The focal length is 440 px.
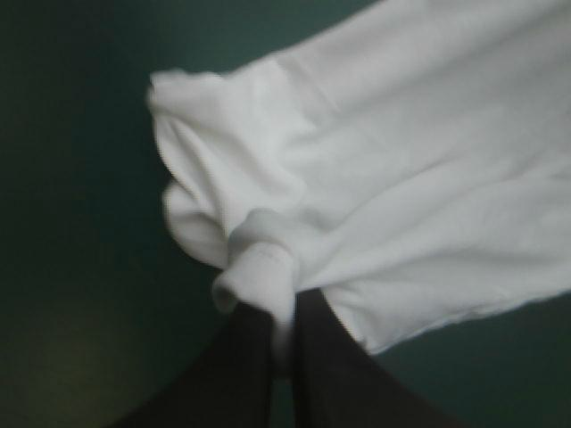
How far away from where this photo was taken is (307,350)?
0.081 metres

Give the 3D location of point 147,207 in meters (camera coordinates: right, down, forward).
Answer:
(-0.089, 0.010, 0.293)

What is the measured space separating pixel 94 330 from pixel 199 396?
0.250 metres

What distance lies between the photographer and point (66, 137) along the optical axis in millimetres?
297

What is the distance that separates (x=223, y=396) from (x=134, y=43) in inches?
11.18

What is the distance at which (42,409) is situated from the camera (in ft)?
0.936

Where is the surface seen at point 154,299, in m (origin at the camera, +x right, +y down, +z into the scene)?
(-0.082, 0.069, 0.286)

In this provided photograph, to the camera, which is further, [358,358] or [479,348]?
[479,348]

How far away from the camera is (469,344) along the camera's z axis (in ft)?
0.939

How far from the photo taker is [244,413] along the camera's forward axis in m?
0.061

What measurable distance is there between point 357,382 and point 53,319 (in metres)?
0.270

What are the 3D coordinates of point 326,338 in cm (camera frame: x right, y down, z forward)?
(0.9, 2.8, 8.5)

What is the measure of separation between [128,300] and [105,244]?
3.9cm

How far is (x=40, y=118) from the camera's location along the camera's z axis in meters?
0.297

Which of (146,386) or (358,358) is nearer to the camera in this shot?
(358,358)

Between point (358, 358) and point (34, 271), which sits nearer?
point (358, 358)

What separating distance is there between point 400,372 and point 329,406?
0.805 feet

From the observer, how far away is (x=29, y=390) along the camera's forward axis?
0.939ft

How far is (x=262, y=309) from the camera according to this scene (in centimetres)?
9.6

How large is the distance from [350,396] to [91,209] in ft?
0.871

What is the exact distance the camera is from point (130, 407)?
28.2 cm
